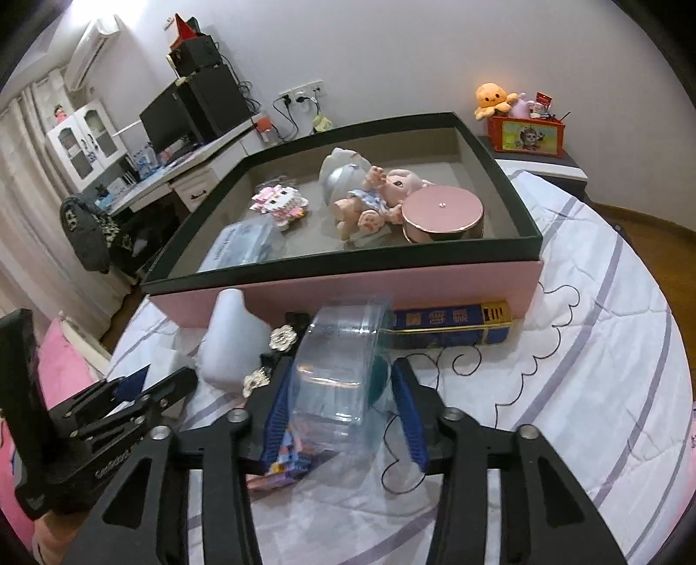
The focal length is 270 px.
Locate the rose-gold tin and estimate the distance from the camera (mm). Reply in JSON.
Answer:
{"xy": [442, 213], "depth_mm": 124}

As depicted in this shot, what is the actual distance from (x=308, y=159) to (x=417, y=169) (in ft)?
0.453

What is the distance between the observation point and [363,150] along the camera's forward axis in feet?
0.946

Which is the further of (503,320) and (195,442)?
(503,320)

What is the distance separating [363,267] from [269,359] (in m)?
0.066

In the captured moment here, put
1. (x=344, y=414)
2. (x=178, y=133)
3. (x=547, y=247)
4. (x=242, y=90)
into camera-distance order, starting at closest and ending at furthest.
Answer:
(x=344, y=414) → (x=547, y=247) → (x=242, y=90) → (x=178, y=133)

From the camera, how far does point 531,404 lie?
0.333 feet

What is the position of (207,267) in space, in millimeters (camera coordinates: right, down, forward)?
(-111, -25, 200)

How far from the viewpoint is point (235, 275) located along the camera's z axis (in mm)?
146

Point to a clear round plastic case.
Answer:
[343, 370]

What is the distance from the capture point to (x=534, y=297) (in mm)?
135

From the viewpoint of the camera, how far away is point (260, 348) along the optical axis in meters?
0.143

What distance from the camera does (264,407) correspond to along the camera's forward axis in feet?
0.266

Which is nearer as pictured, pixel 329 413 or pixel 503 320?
pixel 329 413

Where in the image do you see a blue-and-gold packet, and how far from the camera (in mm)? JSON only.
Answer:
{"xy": [448, 326], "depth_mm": 129}

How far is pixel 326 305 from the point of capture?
150 millimetres

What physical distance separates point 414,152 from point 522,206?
20.9 cm

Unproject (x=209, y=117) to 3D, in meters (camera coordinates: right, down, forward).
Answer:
(-0.610, -0.830, 0.915)

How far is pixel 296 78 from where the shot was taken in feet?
3.203

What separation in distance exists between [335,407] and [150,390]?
0.428 ft

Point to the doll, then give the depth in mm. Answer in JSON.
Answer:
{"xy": [378, 195], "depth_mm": 185}
